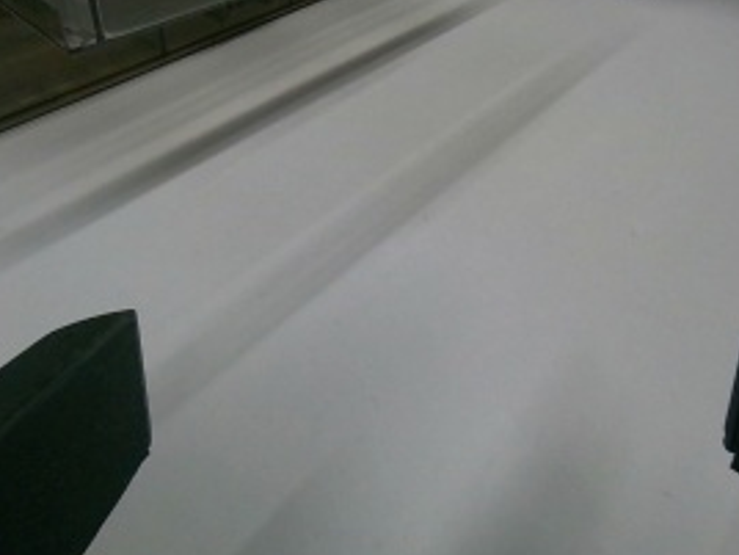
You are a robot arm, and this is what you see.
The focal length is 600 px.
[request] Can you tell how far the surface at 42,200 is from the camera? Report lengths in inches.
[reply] 7.3 in.
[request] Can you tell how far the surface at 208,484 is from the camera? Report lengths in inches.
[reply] 5.1 in.
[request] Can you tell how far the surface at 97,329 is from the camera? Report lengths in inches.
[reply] 3.0 in.
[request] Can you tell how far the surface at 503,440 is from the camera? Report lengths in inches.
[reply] 5.6 in.
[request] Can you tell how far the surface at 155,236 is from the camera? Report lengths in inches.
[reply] 7.1 in.
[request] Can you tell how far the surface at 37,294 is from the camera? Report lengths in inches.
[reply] 6.3 in.
